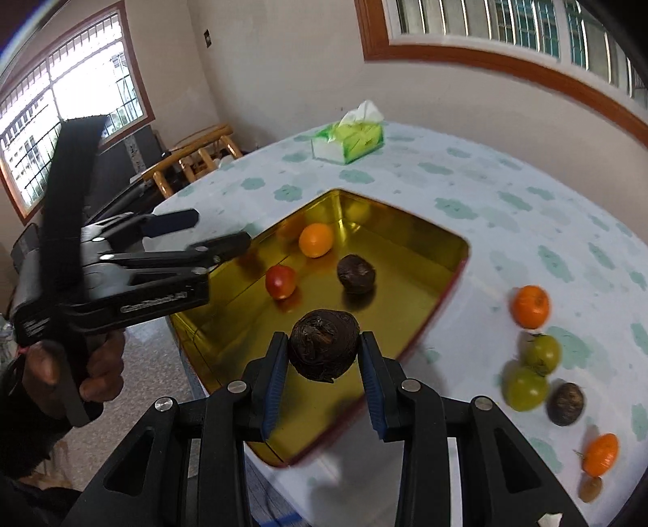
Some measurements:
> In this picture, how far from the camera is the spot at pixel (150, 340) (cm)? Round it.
101 cm
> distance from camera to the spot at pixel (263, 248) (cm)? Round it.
25 cm
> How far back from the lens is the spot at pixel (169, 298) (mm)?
108 mm
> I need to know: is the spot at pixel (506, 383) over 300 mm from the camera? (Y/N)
N
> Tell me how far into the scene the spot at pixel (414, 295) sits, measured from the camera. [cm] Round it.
22 cm
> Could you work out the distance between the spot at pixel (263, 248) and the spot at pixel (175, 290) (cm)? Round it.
15 cm
